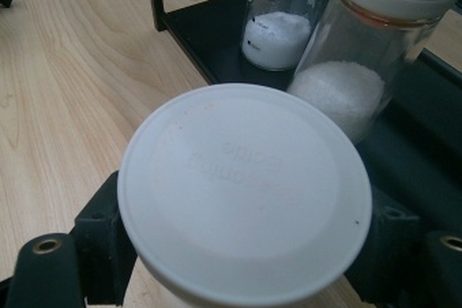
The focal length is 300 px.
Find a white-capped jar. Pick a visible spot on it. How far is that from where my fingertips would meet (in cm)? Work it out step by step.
Where the fingertips would meet: at (224, 181), depth ≈ 11.2 cm
White-capped jar: at (371, 36), depth ≈ 14.7 cm
Ahead = object depth - fingertip depth = 14.7 - 11.2 = 3.5 cm
Right of the fingertips ≈ 7.6 cm
Down from the fingertips ≈ -7.0 cm
Total distance = sqrt(ahead^2 + right^2 + down^2) = sqrt(3.5^2 + 7.6^2 + (-7.0)^2) = 10.9 cm
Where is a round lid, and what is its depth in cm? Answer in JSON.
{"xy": [244, 187], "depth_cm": 6.9}
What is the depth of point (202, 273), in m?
0.060
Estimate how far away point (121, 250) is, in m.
0.075
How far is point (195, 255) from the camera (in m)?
0.062
